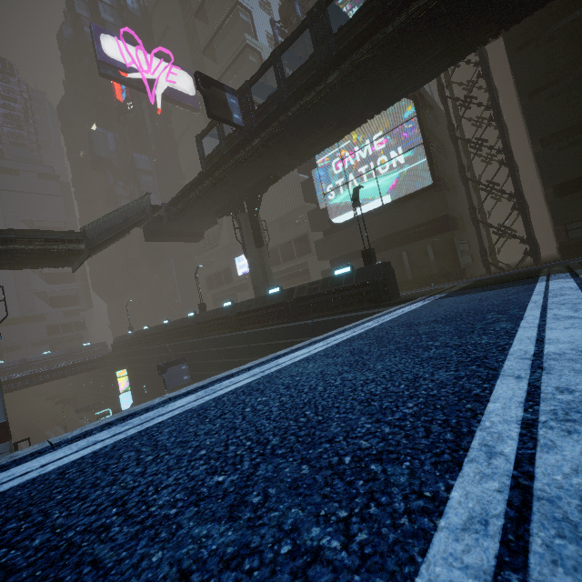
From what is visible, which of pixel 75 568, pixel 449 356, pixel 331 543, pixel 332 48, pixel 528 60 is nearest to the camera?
pixel 331 543

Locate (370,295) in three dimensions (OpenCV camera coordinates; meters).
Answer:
(3.87, 0.20, 14.16)

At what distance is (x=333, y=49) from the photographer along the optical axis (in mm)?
14094

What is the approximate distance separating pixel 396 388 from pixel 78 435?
11.1ft

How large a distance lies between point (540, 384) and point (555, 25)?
85.5 feet

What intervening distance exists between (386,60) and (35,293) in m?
87.2

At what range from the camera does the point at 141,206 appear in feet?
83.9

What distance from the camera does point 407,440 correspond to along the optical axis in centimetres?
162

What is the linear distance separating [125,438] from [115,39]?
2089 inches

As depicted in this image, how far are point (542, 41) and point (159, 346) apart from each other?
120ft

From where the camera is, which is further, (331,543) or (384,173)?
(384,173)

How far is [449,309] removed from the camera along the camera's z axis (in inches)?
260

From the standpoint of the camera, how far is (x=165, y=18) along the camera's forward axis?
4950 cm

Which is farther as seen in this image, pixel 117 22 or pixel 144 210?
pixel 117 22

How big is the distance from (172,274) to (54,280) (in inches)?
1557

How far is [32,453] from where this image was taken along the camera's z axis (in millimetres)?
2893

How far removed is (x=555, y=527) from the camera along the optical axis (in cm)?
93

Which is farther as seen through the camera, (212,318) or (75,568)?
(212,318)

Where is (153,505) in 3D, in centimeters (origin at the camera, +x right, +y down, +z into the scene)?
(-73, 114, 155)

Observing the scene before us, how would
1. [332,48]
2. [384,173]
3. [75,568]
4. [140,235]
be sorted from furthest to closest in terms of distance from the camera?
[140,235] > [384,173] > [332,48] > [75,568]

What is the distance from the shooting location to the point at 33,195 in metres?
72.6

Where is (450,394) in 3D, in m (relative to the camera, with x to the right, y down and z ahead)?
(1.15, 0.74, 2.10)

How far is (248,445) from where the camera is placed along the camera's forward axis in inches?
79.0
